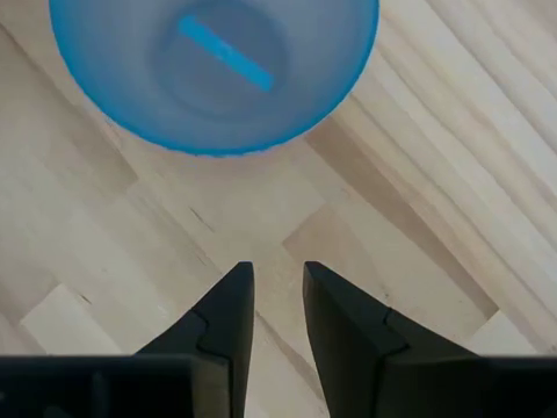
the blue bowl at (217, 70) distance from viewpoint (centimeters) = 25.9
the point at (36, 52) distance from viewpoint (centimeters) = 25.8
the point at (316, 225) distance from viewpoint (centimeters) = 28.0
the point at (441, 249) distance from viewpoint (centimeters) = 29.2
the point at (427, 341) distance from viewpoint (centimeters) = 6.5
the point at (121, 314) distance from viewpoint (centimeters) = 26.0
